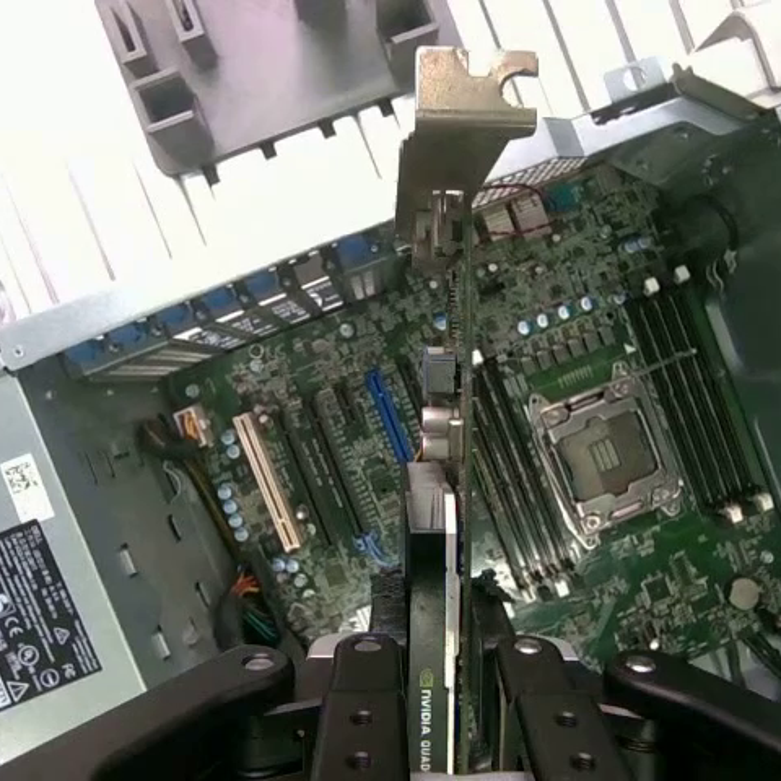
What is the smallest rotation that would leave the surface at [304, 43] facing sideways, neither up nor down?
87 degrees
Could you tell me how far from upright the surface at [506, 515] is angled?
87 degrees
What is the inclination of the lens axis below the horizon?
90 degrees
